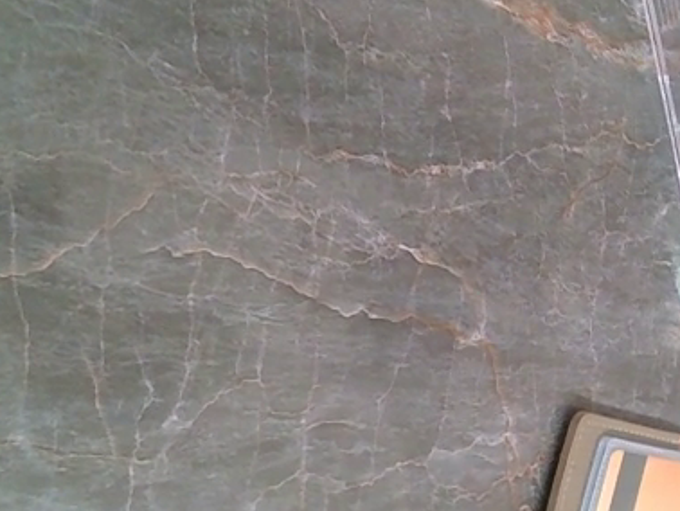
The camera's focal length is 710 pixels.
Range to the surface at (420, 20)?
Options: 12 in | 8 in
8 in
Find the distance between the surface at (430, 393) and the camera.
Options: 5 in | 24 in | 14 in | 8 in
8 in
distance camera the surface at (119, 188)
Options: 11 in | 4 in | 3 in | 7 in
7 in
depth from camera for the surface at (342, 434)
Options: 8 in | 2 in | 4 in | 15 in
8 in
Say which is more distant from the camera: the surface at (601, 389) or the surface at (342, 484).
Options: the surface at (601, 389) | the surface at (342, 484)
the surface at (601, 389)
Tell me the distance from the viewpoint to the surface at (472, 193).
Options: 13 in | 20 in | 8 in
8 in
